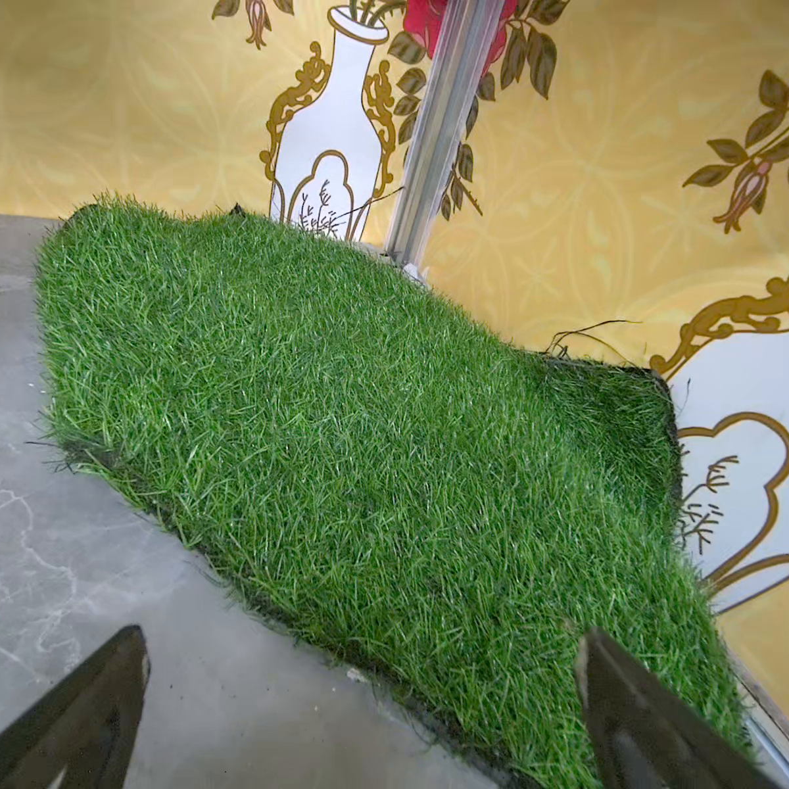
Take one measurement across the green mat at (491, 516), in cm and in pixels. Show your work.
True size ≈ 47.2 cm
Opposite edges: (54, 229), (731, 674)
Size in pixels = √((731 − 54)² + (674 − 229)²) = 810 px
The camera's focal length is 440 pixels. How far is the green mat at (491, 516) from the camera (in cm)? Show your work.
Depth = focal length × true size / size in pixels = 440 × 47.2 / 810 = 25.6 cm
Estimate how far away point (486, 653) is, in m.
0.200
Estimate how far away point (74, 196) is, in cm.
44.2
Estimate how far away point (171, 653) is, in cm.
18.0
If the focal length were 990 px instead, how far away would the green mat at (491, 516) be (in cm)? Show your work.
Depth = focal length × true size / size in pixels = 990 × 47.2 / 810 = 57.7 cm
